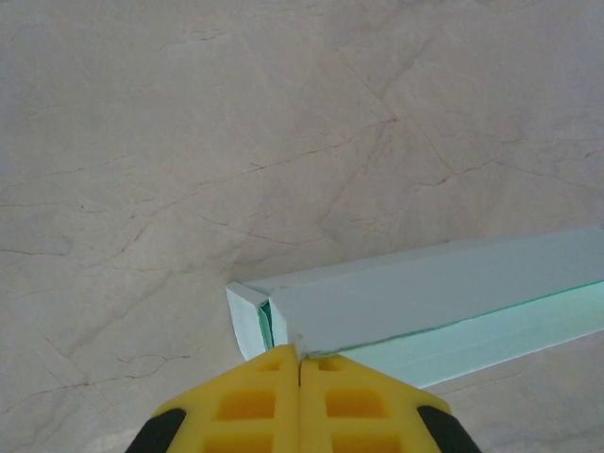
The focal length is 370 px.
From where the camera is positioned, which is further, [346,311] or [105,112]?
[105,112]

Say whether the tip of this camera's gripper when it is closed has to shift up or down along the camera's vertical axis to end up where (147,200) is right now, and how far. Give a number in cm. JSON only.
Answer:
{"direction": "up", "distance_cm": 5.0}

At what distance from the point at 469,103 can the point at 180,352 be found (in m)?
0.251

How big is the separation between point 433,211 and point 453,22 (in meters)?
0.137

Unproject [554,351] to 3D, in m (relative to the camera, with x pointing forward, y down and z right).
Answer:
(0.275, 0.093, 0.193)

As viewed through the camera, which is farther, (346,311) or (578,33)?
(578,33)

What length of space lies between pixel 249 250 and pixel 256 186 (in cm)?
3.8

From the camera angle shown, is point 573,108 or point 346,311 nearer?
point 346,311

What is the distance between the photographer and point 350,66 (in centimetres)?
23.7

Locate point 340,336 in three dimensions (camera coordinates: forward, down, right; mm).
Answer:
(81, 24, 10)

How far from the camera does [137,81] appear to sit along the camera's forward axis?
202mm

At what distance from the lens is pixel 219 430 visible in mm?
58

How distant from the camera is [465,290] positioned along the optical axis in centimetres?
9.6

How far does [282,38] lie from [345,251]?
13.7cm

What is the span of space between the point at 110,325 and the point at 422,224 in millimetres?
197

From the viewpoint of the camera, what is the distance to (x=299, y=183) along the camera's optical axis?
0.225 m

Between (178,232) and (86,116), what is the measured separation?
3.05 inches

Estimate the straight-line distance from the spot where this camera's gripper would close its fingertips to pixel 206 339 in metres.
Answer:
0.128

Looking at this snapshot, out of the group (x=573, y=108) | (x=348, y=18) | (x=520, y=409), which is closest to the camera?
(x=348, y=18)

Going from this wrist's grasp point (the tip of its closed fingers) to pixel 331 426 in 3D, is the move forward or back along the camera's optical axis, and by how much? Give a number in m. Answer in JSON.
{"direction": "back", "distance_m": 0.035}

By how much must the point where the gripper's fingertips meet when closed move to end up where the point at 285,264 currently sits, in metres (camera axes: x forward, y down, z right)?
(0.128, -0.013, -0.007)

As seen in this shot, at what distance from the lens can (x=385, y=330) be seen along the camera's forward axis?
8.2cm

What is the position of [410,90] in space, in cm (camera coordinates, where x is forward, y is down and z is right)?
(24.9, -9.3, 7.7)

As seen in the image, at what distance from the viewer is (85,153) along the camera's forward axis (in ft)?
0.634

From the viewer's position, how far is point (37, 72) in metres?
0.188

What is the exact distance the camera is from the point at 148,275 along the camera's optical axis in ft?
0.655

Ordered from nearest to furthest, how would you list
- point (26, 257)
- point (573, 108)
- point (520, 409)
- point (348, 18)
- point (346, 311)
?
point (346, 311), point (26, 257), point (348, 18), point (520, 409), point (573, 108)
